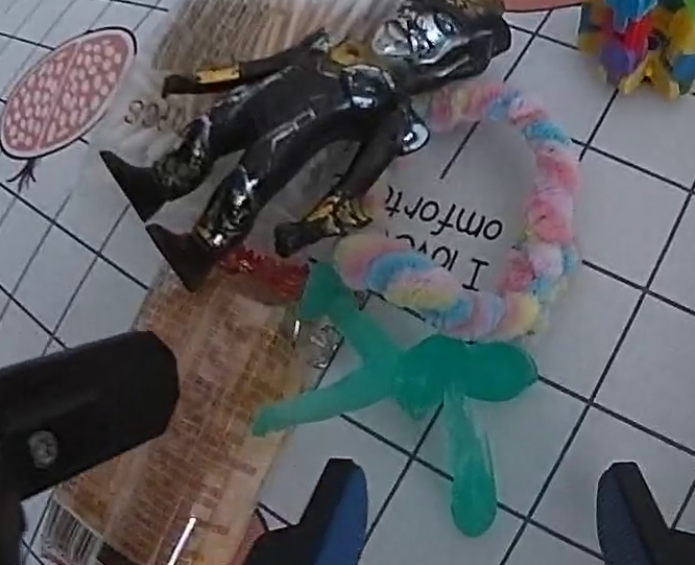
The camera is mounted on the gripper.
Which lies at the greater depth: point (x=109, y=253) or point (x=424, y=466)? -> point (x=109, y=253)
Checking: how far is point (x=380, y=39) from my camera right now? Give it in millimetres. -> 143
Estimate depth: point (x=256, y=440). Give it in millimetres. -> 140
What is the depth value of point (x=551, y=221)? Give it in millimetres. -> 136
